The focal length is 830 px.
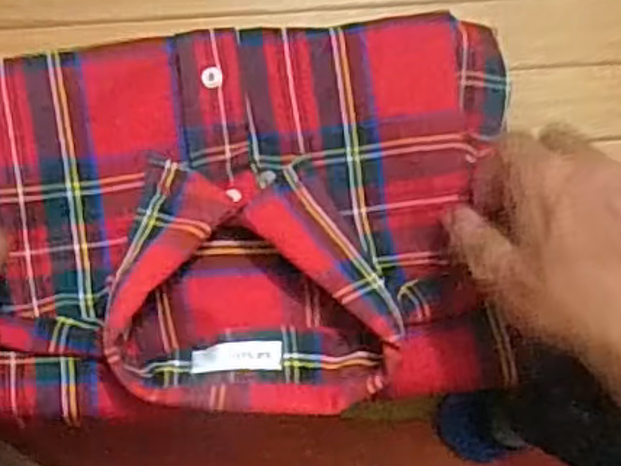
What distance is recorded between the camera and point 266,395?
42.1cm

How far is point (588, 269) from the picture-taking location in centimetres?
37.3

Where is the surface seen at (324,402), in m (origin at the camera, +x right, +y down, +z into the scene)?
(0.006, 0.089, 0.425)

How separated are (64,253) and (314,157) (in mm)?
151

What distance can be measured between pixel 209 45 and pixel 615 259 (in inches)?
9.86

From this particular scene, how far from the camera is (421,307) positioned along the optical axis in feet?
1.530

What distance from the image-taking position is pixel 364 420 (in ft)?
2.739

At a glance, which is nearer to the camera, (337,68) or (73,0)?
(337,68)

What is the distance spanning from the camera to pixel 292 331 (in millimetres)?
446

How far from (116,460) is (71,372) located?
404 millimetres

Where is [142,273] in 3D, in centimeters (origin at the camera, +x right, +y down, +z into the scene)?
(-9.1, 2.3, 43.8)

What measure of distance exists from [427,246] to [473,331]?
0.054 m

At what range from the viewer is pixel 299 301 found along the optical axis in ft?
1.502

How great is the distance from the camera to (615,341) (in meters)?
0.353

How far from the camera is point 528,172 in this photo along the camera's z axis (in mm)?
402

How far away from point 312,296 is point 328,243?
0.111 ft

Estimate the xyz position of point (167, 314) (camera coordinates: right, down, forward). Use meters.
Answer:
(-0.080, 0.046, 0.453)

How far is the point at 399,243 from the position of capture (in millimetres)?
474

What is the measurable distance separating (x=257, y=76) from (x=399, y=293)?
0.486ft
